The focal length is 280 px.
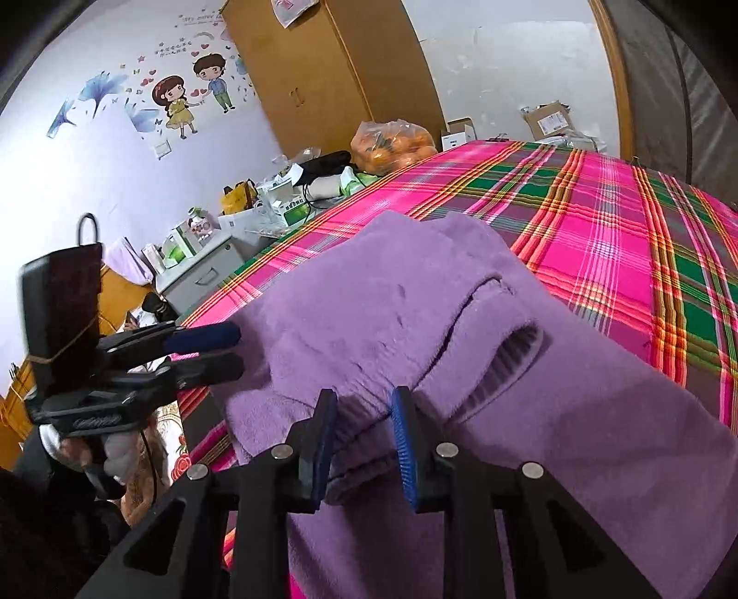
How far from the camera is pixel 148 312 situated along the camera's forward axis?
37.44 inches

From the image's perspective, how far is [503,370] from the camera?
0.393 ft

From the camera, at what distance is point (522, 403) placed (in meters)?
0.111

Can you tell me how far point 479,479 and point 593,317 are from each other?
0.139m

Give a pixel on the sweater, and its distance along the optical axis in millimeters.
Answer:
(369, 314), 165 millimeters

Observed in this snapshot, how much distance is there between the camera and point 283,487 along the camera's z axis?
2.63 inches

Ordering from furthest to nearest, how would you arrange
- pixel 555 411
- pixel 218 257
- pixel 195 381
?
pixel 218 257 > pixel 195 381 > pixel 555 411

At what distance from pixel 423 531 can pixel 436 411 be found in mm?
53

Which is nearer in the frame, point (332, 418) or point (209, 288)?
point (332, 418)

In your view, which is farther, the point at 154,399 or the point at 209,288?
the point at 209,288

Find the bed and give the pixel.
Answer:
(622, 240)

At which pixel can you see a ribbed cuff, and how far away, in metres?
[512, 363], 0.120 metres

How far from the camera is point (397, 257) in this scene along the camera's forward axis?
7.50 inches

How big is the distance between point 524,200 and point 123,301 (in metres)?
1.565

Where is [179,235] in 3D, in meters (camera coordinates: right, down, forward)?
(-0.772, -0.367, 0.942)

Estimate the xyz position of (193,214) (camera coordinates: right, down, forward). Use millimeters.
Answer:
(-929, -589, 1231)

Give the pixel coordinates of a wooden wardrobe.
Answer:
(322, 69)

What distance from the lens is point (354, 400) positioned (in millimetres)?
127

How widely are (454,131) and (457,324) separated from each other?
1.558 m

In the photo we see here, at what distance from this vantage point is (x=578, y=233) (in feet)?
0.635

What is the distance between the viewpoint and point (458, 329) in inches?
4.96
